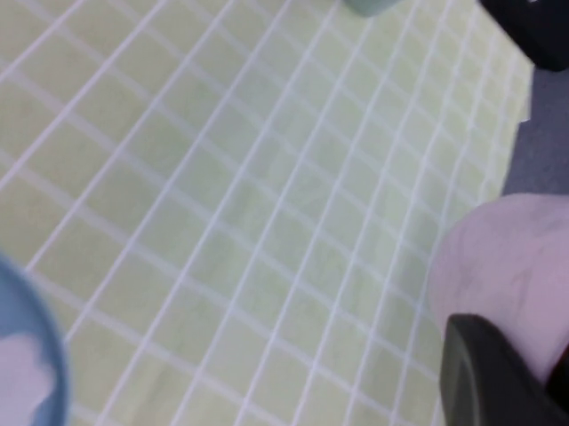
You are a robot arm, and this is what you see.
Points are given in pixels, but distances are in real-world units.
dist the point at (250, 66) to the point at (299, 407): 31.2 cm
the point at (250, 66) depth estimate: 51.5 cm
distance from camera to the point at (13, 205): 34.5 cm
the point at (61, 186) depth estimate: 36.7 cm
